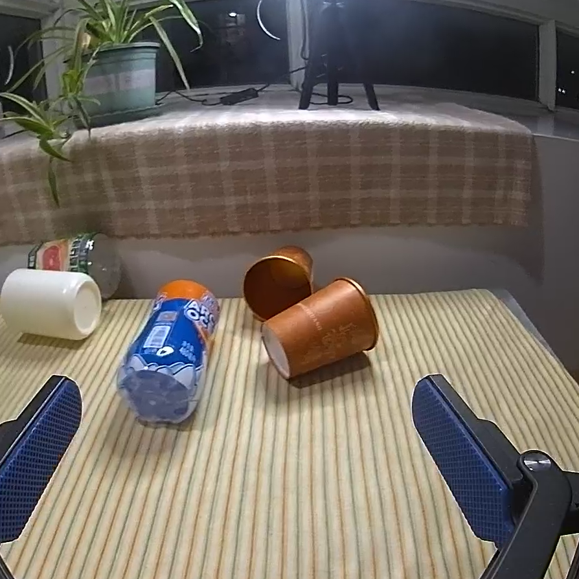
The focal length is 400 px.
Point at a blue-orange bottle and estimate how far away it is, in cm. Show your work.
Pixel: (172, 354)
Opposite edges: (132, 342), (207, 360)
Size in pixels = sqrt((207 - 132)^2 + (360 - 342)^2) = 77 px
True size: about 5.9 cm
Depth = focal length * true size / size in pixels = 400 * 5.9 / 77 = 30.6 cm
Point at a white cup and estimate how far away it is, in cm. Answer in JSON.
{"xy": [52, 302], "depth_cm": 36.2}
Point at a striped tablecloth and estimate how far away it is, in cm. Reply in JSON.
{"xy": [255, 513], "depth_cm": 22.0}
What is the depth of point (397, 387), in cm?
31.2
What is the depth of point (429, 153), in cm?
41.3
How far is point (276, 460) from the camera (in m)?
0.26
